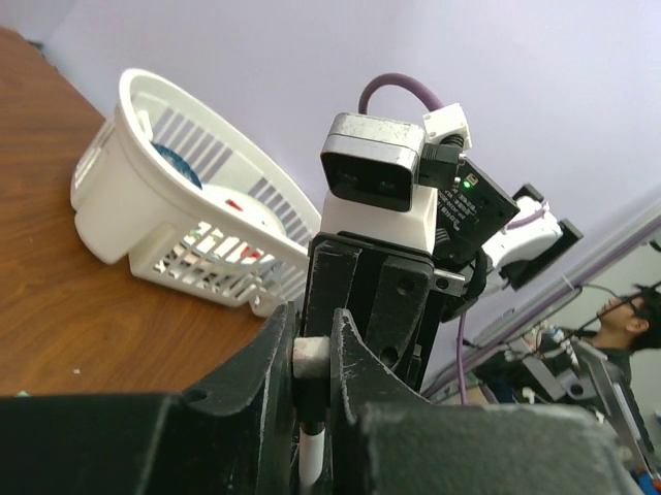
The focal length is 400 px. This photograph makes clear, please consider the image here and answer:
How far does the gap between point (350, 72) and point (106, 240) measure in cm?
50.9

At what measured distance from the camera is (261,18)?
72.7 cm

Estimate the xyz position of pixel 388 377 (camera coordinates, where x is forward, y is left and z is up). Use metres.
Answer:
(0.084, -0.011, -0.027)

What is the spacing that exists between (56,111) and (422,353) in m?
0.69

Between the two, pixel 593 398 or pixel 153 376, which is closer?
pixel 153 376

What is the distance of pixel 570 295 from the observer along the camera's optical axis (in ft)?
2.49

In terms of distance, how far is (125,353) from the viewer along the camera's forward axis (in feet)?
1.35

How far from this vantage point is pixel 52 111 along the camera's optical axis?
61.7 centimetres

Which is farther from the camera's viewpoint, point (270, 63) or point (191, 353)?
point (270, 63)

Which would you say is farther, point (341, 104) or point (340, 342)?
point (341, 104)

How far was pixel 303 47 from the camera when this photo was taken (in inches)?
28.84

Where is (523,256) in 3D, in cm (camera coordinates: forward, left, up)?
(48.1, -22.3, -0.6)

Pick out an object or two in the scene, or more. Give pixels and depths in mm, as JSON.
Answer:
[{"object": "white stub", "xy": [310, 361], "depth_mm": 119}]

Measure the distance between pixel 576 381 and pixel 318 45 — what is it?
0.82 metres

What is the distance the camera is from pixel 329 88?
0.74m

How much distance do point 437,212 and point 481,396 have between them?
81.4 cm

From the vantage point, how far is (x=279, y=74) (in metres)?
0.75

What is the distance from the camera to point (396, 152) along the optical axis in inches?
6.44
